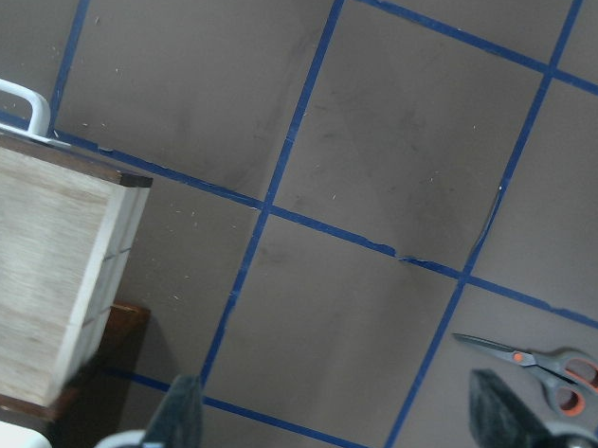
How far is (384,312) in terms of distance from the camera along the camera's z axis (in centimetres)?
50.0

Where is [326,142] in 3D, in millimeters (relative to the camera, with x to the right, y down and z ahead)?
(29, -87, 470)

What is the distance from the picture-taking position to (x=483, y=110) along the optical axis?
0.468 meters

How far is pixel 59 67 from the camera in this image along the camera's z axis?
452 millimetres

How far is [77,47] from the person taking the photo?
450mm

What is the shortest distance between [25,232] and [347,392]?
373 mm

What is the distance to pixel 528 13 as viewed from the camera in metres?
0.453

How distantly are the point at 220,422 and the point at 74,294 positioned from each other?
252mm

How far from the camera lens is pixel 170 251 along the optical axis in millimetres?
485

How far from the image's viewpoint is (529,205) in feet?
1.590

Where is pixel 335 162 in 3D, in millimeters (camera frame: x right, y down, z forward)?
(40, -66, 473)

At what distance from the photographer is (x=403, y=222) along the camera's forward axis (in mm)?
485

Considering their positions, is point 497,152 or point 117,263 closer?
point 117,263

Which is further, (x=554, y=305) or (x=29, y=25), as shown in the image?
(x=554, y=305)

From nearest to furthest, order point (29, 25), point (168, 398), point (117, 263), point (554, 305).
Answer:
point (168, 398), point (117, 263), point (29, 25), point (554, 305)

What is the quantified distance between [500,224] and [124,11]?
0.457 m

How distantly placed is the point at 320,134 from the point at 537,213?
256 millimetres

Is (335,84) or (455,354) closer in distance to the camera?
(335,84)

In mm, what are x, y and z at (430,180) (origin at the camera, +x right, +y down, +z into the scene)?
(143, -47, 478)

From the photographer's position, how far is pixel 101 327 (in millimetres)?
366

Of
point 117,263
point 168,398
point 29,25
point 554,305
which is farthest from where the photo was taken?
point 554,305

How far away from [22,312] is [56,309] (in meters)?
0.028

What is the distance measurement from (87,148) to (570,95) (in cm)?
51.7
